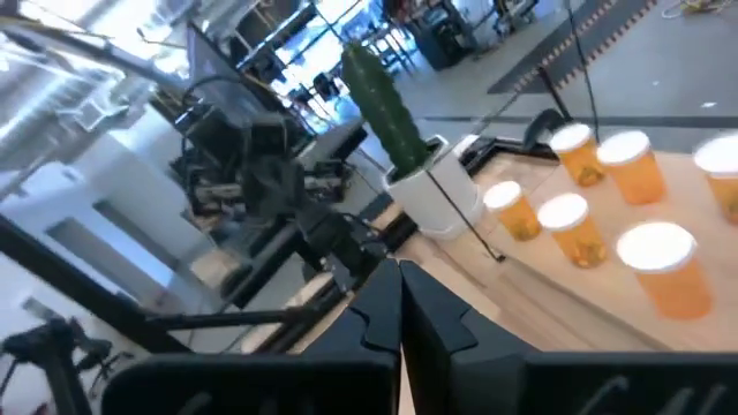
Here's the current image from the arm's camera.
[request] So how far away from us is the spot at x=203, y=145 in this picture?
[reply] Relative to the camera, the spot at x=203, y=145 sits at a depth of 46.9 centimeters.
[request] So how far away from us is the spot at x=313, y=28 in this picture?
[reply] Relative to the camera, the spot at x=313, y=28 sits at a depth of 442.7 centimeters.
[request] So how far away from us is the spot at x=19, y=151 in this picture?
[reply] Relative to the camera, the spot at x=19, y=151 sits at a depth of 342.0 centimeters.
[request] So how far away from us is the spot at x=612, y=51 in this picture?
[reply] Relative to the camera, the spot at x=612, y=51 sits at a depth of 251.3 centimeters.
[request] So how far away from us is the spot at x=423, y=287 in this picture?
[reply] Relative to the camera, the spot at x=423, y=287 sits at a depth of 8.6 centimeters.
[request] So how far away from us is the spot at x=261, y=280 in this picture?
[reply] Relative to the camera, the spot at x=261, y=280 sits at a depth of 104.3 centimeters.
